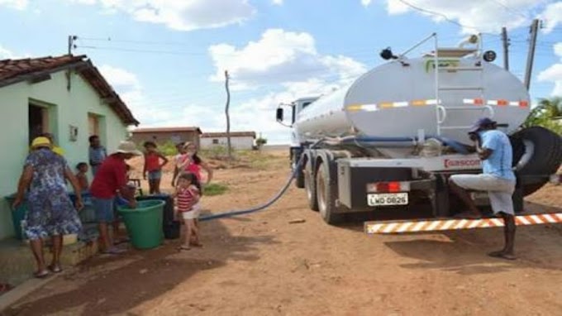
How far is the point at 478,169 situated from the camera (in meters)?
7.30

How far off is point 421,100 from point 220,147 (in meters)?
35.5

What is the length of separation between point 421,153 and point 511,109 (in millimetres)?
1618

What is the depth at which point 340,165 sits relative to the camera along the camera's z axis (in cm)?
788

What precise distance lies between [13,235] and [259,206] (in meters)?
5.32

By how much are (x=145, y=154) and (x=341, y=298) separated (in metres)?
7.37

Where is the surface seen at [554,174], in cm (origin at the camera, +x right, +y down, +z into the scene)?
(367, 23, 721)

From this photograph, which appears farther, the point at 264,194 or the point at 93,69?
the point at 264,194

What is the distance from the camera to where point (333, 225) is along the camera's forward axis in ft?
30.0

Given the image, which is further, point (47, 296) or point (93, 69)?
point (93, 69)

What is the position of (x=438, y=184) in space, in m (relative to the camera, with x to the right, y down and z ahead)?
(2.07, 0.34, 7.06)

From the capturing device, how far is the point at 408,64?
777cm

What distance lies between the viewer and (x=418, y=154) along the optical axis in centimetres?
760

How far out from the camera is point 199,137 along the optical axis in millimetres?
70625

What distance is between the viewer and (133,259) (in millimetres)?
7273

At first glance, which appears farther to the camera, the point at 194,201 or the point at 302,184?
the point at 302,184

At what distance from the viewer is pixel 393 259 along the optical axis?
680 centimetres

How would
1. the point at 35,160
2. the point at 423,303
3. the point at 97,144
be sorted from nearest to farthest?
the point at 423,303
the point at 35,160
the point at 97,144

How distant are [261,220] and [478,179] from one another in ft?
15.8

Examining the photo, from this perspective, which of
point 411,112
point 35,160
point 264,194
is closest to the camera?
point 35,160

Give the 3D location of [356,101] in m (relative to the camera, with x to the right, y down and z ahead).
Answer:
(1.09, -0.81, 7.73)

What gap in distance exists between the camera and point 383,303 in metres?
5.05

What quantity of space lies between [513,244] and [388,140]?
2131 millimetres
